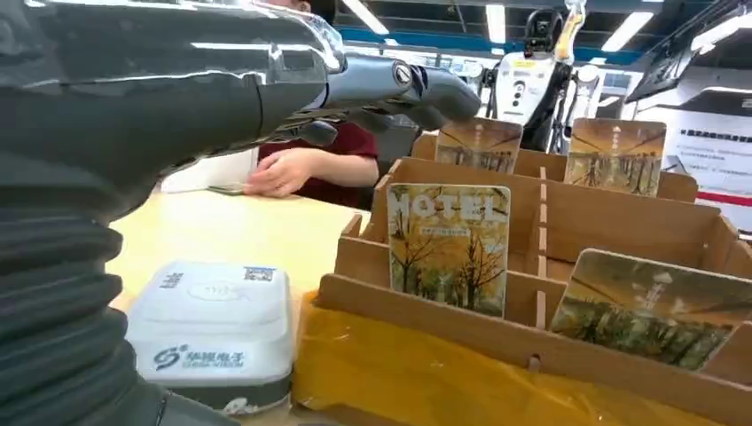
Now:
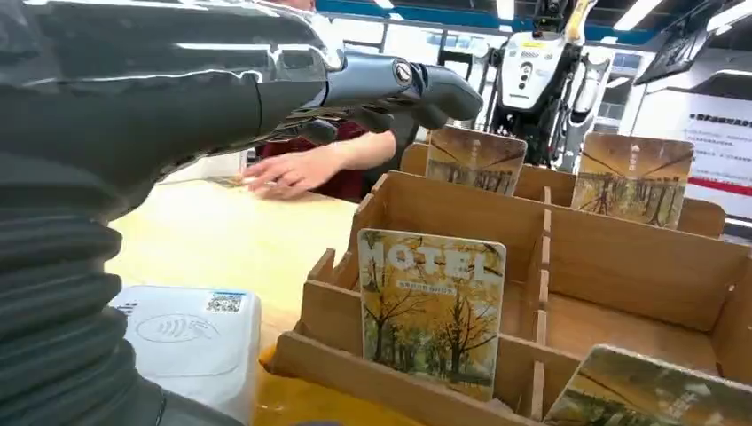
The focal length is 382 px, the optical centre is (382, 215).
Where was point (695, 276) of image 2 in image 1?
[674, 236]
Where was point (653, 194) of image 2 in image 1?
[634, 168]
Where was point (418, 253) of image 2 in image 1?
[437, 201]
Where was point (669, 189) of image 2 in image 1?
[647, 163]
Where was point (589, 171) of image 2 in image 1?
[578, 151]
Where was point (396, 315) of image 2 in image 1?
[420, 259]
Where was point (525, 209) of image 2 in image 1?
[523, 184]
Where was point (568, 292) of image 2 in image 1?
[563, 257]
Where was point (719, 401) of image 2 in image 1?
[679, 286]
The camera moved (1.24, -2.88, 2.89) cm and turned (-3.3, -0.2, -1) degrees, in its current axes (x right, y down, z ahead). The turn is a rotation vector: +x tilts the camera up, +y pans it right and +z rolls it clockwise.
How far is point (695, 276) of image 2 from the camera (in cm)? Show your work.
Same point in image 1: (674, 236)
Lens distortion: small
Corrected for the turn = (674, 236) rotated by (3.3, 0.2, 1) degrees = (675, 219)
Shift in y = 219 - 276 = -57 px
Pixels from centre = 219 - 215 = 4 px
Depth = (focal length * move down - pixels from centre * move ahead) / shift = (382 * (-2.88) - 4 * 2.89) / (-57) = (-1100.16 - 11.56) / (-57) = -1111.72 / (-57) = 19.5 cm
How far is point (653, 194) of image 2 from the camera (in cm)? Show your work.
Same point in image 1: (634, 168)
Lens distortion: small
Corrected for the turn = (634, 168) rotated by (3.3, 0.2, 1) degrees = (639, 150)
Shift in y = 150 - 194 = -44 px
Pixels from centre = 150 - 215 = -65 px
Depth = (focal length * move down - pixels from centre * move ahead) / shift = (382 * (-2.88) - (-65) * 2.89) / (-44) = (-1100.16 - (-187.85)) / (-44) = -912.31 / (-44) = 20.7 cm
